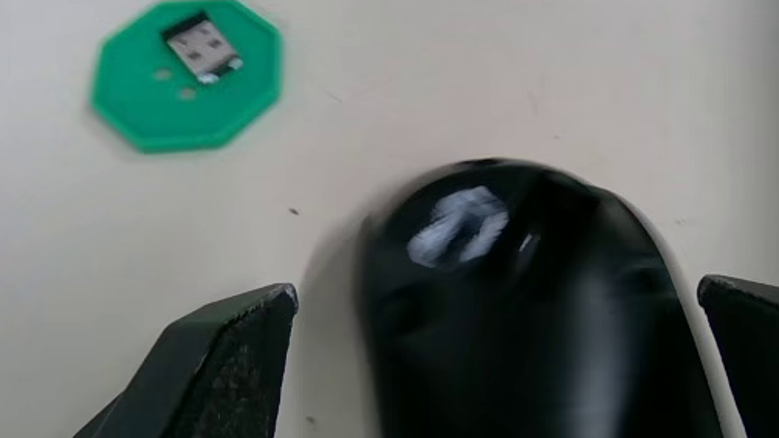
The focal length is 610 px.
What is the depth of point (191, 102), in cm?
15.7
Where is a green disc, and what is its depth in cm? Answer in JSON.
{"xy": [188, 71], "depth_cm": 16.2}
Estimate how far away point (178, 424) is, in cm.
6.0
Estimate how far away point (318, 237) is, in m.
0.141
